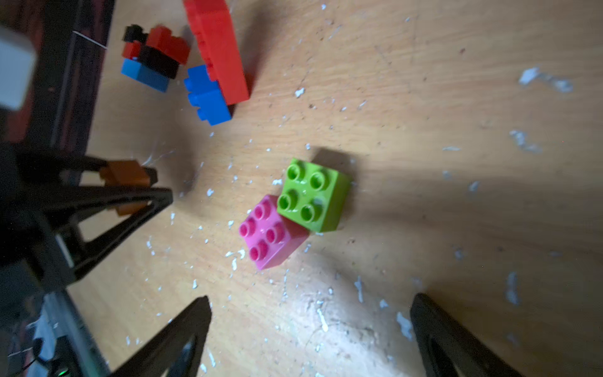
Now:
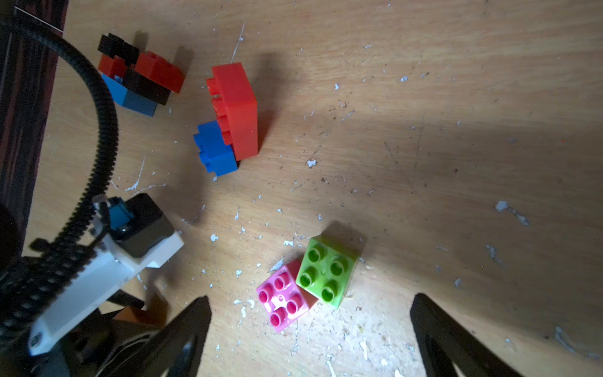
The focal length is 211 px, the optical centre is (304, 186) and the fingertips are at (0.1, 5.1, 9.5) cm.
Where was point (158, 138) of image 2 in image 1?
[168, 111]
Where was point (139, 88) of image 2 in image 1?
[150, 62]
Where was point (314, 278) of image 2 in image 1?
[295, 201]
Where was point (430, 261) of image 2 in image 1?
[436, 168]
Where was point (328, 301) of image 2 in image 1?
[307, 220]
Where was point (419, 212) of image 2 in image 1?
[419, 112]
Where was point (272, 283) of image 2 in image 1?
[253, 215]
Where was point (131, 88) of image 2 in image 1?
[143, 62]
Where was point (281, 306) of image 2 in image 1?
[262, 238]
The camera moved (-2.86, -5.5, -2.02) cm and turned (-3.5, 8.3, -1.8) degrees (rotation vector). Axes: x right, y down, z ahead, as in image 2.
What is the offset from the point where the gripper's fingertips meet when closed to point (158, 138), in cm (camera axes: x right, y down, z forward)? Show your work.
Same point in image 1: (168, 111)
Lens distortion: small
With the camera's turn undone = (168, 111) rotated by (3.5, -8.3, 1.8) degrees = (118, 81)
Parallax in y = 81 - 138 = -57 px
Pixels from centre = 81 - 186 = -105 px
Depth = (focal length * move down - pixels from centre * move ahead) / parallax = (211 * (-5.5) - (-105) * (-2.02)) / (-57) = (-1160.5 - 212.1) / (-57) = -1372.6 / (-57) = 24.1 cm
Right of the camera ≈ -16.7 cm
Down from the camera ≈ -5.1 cm
Offset = (right, down, depth) - fingertips = (-16.7, -5.1, 24.1) - (0.1, 5.1, 9.5) = (-16.8, -10.2, 14.6) cm
Would the fingertips close on that exact spot? no
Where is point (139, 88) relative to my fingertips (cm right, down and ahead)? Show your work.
Same point in image 1: (150, 62)
Lens distortion: small
With the camera's turn undone = (150, 62) rotated by (3.5, -8.3, 1.8) degrees = (94, 19)
Parallax in y = 19 - 88 = -69 px
Pixels from centre = 19 - 186 = -167 px
Depth = (focal length * move down - pixels from centre * move ahead) / parallax = (211 * (-5.5) - (-167) * (-2.02)) / (-69) = (-1160.5 - 337.34) / (-69) = -1497.84 / (-69) = 21.7 cm
Right of the camera ≈ -17.0 cm
Down from the camera ≈ -9.4 cm
Offset = (right, down, depth) - fingertips = (-17.0, -9.4, 21.7) - (0.1, 5.1, 9.5) = (-17.1, -14.5, 12.2) cm
Would the fingertips close on that exact spot? no
